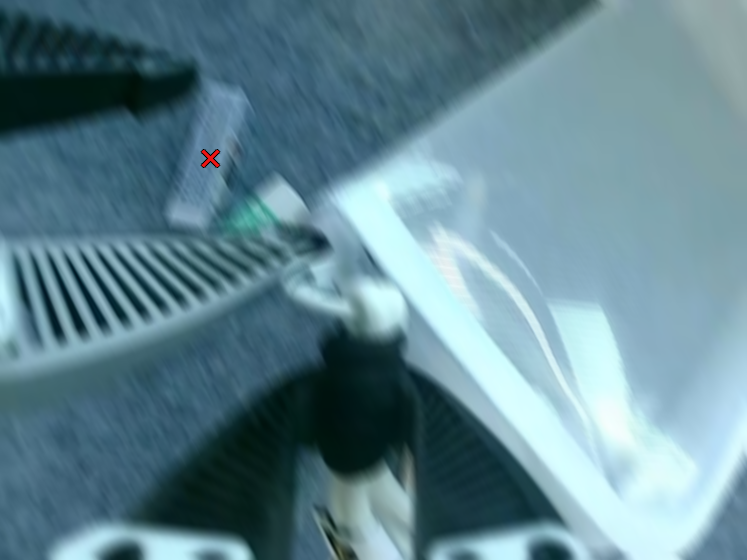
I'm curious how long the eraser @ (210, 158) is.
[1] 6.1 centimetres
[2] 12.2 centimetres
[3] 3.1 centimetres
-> [1]
